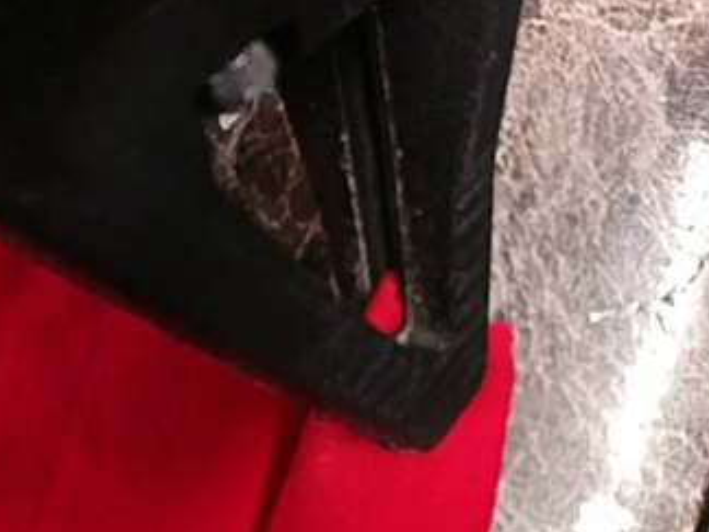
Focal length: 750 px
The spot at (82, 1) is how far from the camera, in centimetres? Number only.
3.7

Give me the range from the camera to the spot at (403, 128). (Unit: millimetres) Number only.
79

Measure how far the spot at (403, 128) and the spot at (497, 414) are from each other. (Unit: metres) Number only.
0.045

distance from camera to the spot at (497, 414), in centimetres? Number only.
10.3

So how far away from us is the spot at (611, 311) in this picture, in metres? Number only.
0.118

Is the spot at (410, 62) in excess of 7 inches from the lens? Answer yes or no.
no

